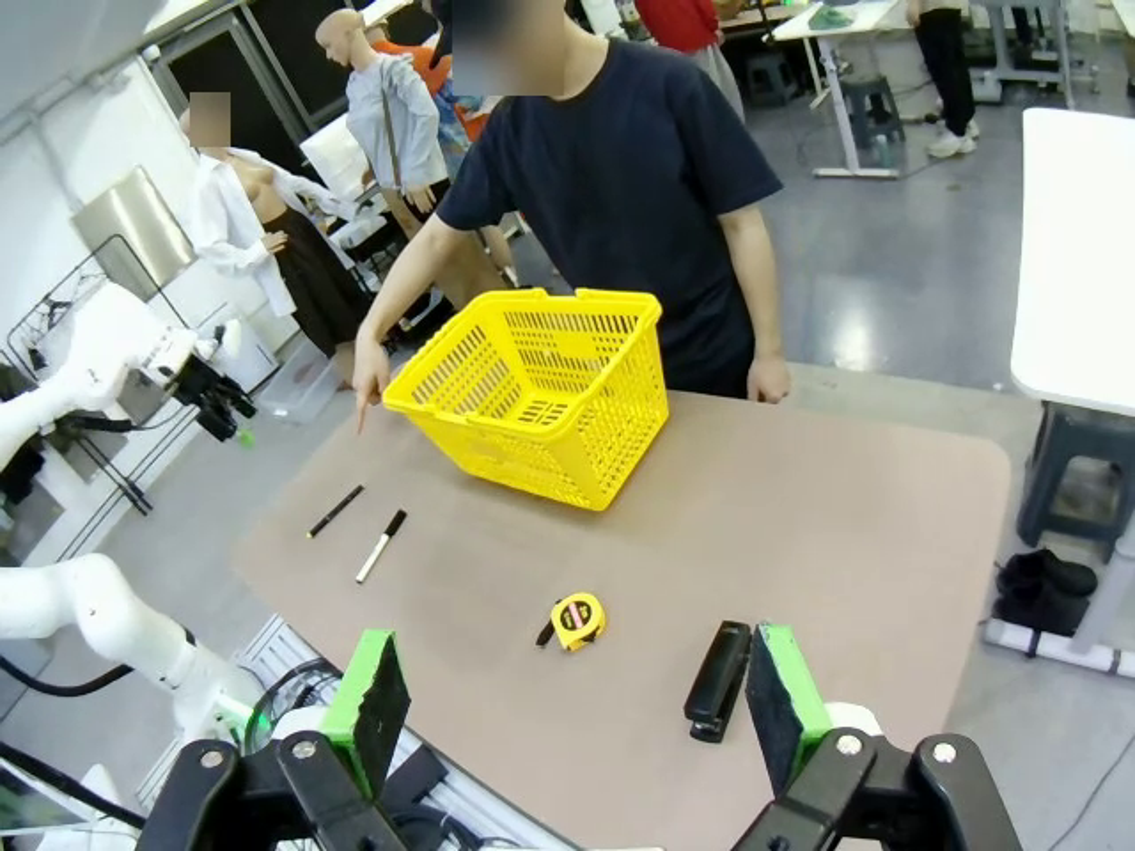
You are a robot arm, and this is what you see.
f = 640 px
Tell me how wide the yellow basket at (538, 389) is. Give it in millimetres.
Approximately 372 mm.
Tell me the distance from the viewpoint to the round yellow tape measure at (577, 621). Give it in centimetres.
Approximately 70.5 cm.
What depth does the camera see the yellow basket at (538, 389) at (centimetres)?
Approximately 106.0 cm.
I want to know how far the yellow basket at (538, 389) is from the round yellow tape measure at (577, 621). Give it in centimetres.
Approximately 46.2 cm.
